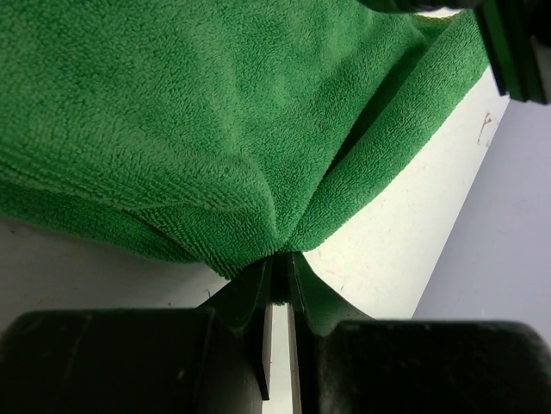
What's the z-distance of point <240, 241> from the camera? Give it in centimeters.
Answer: around 12.4 cm
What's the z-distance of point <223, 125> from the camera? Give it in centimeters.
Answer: around 11.0 cm
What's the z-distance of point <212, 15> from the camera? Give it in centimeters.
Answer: around 9.8 cm
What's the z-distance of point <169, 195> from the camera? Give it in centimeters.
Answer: around 8.8 cm
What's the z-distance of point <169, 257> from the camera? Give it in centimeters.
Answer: around 11.9 cm
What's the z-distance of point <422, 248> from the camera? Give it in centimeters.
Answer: around 42.5 cm
